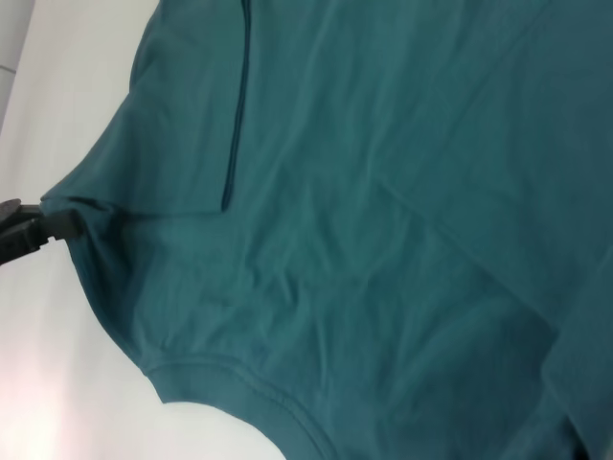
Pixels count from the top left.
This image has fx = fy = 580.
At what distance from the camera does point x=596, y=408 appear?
About 0.189 m from the camera.
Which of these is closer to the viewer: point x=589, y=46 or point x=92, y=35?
It looks like point x=589, y=46 is nearer.
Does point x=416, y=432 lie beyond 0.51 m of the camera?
Nope.
